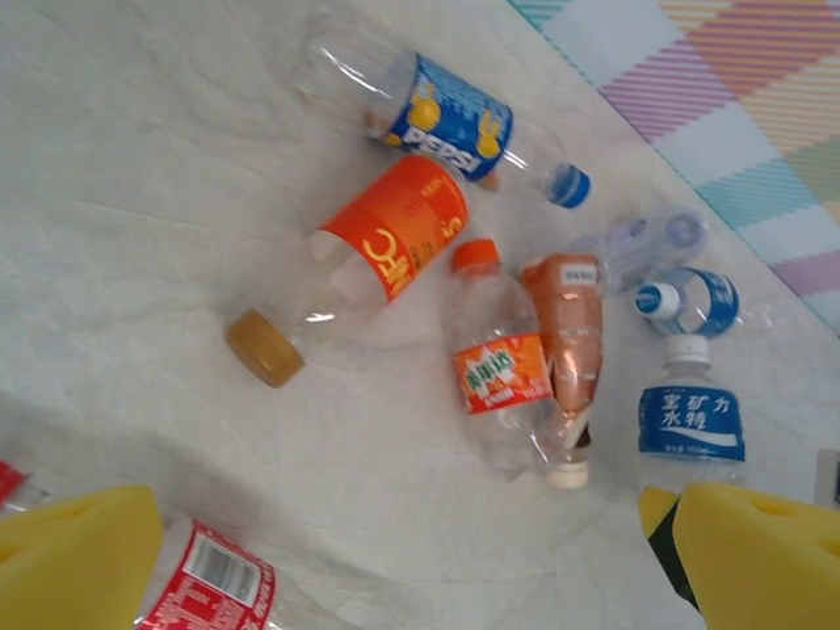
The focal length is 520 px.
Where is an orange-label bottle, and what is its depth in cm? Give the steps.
Pixel: (410, 215)
Edges: (371, 185), (435, 253)
Apparent size = √((435 − 371)² + (253 − 185)²) = 93 px
Real size ≈ 5.2 cm
Distance from the camera = focal length × real size / apparent size = 520 × 5.2 / 93 = 29.1 cm
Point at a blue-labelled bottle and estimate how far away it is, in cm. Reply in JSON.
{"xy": [372, 82], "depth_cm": 29.4}
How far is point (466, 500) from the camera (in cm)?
34.6
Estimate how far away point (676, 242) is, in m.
0.472
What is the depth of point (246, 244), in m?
0.291
